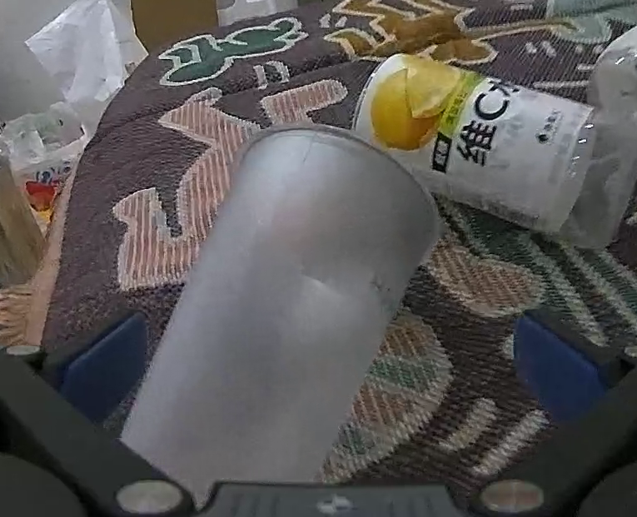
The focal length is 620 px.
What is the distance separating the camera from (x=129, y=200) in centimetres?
34.1

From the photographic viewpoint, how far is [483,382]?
0.729ft

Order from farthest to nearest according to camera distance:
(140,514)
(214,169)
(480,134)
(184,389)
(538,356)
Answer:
(214,169) > (480,134) > (184,389) > (538,356) > (140,514)

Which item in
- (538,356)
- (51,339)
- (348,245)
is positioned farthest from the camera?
(51,339)

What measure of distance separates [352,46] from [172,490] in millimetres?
419

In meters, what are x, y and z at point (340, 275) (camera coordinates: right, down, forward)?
(0.007, 0.005, 0.202)

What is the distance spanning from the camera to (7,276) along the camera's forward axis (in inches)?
46.31

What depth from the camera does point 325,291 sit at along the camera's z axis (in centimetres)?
19.8

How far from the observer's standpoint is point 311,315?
0.19m

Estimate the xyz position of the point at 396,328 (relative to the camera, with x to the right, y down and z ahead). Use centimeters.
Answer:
(3.1, 2.9, 24.9)

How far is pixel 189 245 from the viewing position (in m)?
0.30

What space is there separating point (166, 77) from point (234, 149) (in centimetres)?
13.4

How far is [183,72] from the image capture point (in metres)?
0.46

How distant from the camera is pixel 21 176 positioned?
1.42 meters

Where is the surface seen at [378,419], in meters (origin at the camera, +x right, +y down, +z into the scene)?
(0.021, 0.059, 0.219)

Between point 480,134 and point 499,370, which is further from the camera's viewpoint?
point 480,134

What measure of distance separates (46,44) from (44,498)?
1616mm

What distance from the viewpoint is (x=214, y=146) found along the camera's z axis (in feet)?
1.22

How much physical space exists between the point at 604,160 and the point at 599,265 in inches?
1.90

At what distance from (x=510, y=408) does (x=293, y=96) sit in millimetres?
264

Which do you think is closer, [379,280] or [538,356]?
[538,356]

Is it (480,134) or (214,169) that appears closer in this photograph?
(480,134)

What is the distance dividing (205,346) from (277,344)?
2.2cm
